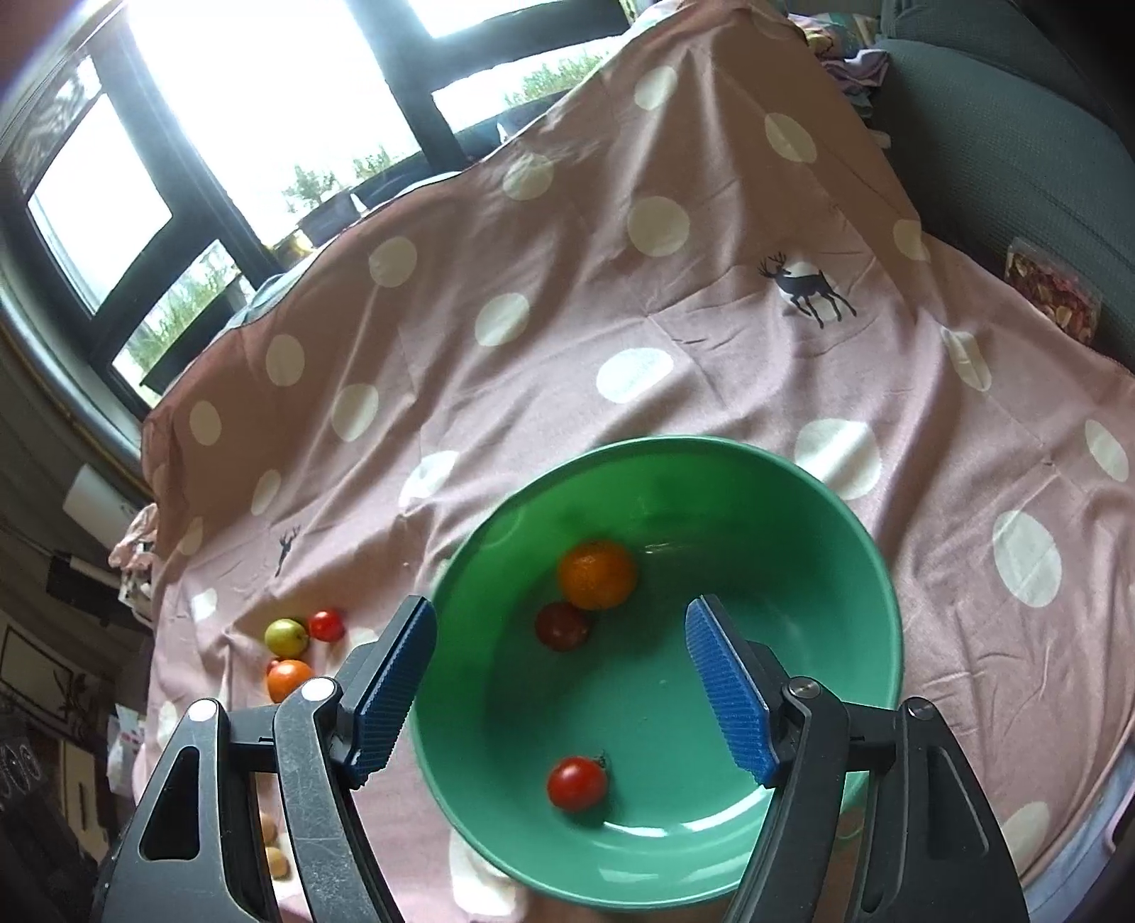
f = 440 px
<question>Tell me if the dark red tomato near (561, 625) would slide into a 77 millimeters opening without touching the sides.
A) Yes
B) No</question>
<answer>A</answer>
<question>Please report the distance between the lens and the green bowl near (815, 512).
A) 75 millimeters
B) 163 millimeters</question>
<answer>B</answer>
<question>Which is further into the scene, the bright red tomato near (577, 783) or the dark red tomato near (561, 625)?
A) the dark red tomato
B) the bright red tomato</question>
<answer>A</answer>
